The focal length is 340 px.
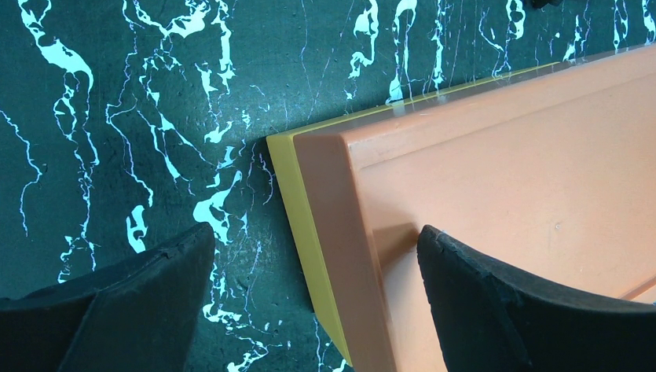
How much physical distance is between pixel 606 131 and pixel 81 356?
9.70 inches

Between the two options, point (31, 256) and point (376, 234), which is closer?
point (376, 234)

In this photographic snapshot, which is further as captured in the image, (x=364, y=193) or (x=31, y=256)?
(x=31, y=256)

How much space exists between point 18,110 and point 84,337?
21.6 cm

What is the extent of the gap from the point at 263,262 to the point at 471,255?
7.89 inches

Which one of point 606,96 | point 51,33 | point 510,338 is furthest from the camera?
point 51,33

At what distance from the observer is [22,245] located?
0.214 m

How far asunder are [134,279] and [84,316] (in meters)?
0.019

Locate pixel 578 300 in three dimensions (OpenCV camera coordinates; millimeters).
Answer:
(53, 24, 72)

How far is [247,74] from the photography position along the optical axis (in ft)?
0.831

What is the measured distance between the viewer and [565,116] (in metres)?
0.174

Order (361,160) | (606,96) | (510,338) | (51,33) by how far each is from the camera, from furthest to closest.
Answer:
(51,33), (606,96), (361,160), (510,338)

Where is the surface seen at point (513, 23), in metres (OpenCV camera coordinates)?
(0.185, -0.162, 0.341)

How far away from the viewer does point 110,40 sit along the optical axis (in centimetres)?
21.8

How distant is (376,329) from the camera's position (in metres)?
0.159

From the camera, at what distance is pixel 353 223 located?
0.472 ft

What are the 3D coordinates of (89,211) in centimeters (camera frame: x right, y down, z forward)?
(-16.3, 1.7, 22.6)

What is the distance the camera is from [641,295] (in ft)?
0.744

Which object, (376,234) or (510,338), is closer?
(510,338)

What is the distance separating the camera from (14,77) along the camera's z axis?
0.202 meters

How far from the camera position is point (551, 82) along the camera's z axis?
0.540ft

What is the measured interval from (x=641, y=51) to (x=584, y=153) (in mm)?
64

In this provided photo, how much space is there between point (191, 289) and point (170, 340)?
0.020 meters
